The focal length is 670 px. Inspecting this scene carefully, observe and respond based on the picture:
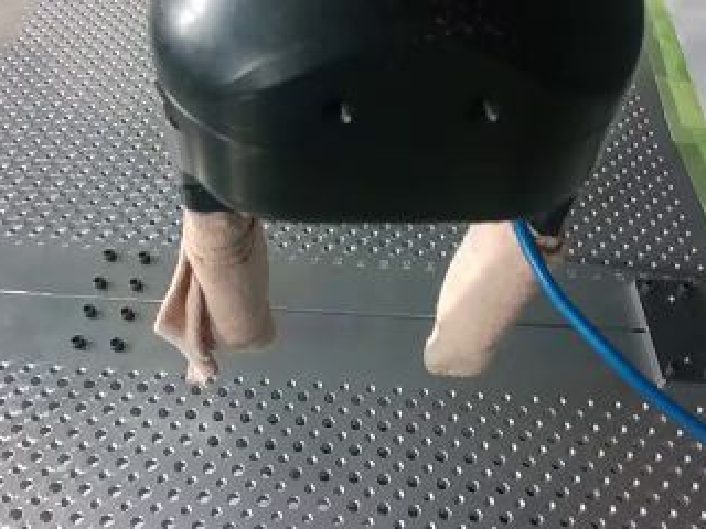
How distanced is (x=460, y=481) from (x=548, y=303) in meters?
0.180

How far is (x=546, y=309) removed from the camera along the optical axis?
55.9 cm

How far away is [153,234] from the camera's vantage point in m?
0.593

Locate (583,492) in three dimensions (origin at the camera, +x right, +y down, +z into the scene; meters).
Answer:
(0.155, 0.154, 0.457)

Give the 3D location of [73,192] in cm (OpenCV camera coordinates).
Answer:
(-26.3, -6.8, 62.3)

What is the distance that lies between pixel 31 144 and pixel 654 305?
1.960ft

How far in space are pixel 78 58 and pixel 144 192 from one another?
246mm

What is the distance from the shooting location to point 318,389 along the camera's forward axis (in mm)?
499

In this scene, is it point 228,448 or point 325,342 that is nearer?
point 228,448

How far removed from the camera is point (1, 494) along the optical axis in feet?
1.423

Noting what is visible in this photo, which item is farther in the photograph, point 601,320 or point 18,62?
point 18,62

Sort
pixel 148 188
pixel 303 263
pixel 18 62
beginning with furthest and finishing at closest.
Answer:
pixel 18 62 → pixel 148 188 → pixel 303 263

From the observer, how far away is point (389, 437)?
47.6cm

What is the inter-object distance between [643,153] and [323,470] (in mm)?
466

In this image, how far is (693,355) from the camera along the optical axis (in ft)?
1.740

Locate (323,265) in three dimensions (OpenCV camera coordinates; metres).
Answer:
(-0.026, 0.001, 0.579)

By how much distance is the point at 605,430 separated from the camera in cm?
48.9

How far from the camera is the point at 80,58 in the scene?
763 millimetres

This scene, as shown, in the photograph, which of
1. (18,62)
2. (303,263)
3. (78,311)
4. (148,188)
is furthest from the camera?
(18,62)

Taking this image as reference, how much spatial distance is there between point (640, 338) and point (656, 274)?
0.074m

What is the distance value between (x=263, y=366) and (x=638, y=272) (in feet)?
1.087

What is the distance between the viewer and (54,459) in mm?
452

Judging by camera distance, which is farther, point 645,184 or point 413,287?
point 645,184
